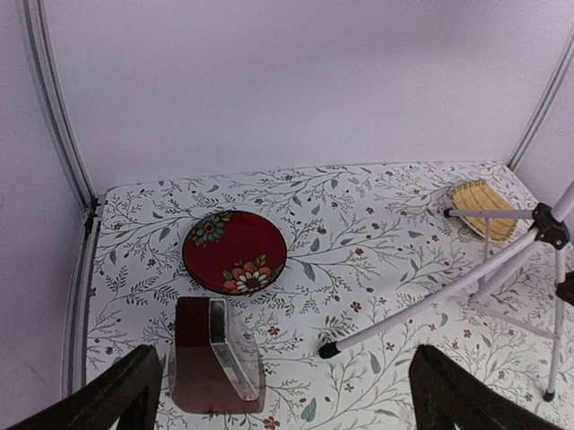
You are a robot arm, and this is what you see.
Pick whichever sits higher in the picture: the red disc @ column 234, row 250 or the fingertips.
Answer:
In the picture, the red disc @ column 234, row 250 appears higher than the fingertips.
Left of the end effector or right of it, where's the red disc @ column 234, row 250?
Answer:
Left, as far as I can tell.
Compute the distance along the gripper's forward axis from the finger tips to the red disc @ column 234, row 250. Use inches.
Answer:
About 13.2in along the axis.
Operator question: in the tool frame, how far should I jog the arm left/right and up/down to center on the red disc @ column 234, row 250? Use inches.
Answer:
Move 3.1in left and 6.7in down.
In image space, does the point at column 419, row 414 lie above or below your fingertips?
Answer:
The point at column 419, row 414 appears below the fingertips in the 2D image.
